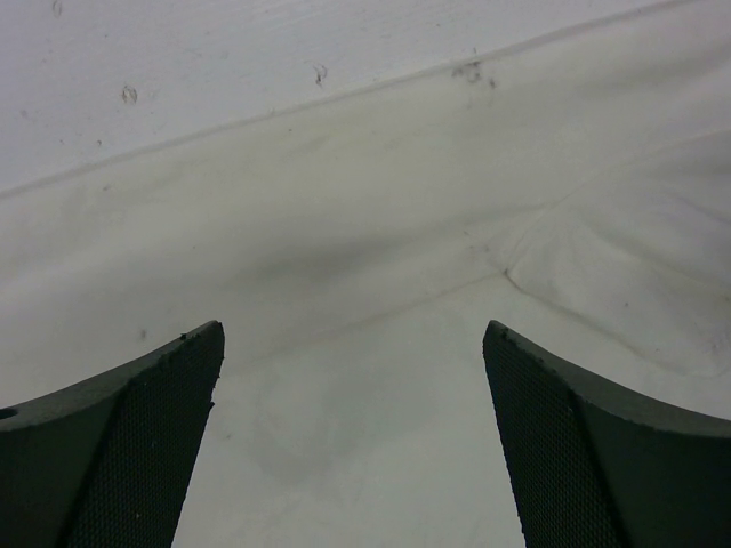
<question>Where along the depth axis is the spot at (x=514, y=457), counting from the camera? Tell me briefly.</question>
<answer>It's 121 mm away.</answer>
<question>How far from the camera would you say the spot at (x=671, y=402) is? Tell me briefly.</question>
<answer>Maybe 266 mm.</answer>
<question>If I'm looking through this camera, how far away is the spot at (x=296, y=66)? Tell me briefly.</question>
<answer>The depth is 215 mm.</answer>
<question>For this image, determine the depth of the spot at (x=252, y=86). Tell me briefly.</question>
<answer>Approximately 213 mm.</answer>
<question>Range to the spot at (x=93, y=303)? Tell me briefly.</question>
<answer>That's 211 mm.</answer>
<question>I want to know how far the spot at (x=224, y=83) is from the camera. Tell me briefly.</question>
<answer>The depth is 211 mm.</answer>
